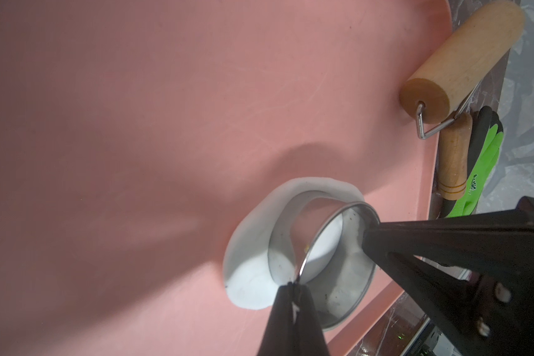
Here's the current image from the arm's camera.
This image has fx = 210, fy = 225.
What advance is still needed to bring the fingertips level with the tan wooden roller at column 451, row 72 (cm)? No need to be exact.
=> 10 centimetres
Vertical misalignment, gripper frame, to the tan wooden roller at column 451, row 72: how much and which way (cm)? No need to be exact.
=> Up 8 centimetres
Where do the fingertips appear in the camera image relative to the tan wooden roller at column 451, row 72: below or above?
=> Below
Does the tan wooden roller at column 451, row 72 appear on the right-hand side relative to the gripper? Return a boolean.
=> True
